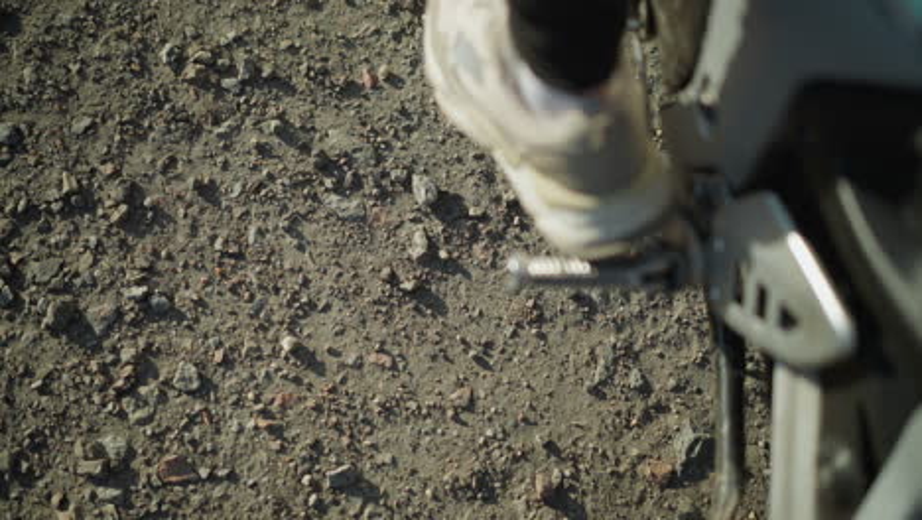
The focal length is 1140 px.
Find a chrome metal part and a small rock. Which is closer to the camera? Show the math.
Chrome metal part: pixel (775, 286), depth: about 52.7 cm
Small rock: pixel (690, 448), depth: about 75.1 cm
Compare the depths: 52.7 < 75.1
Closer: chrome metal part
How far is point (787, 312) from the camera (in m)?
0.531
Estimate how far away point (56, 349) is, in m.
0.783
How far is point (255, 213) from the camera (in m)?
0.810
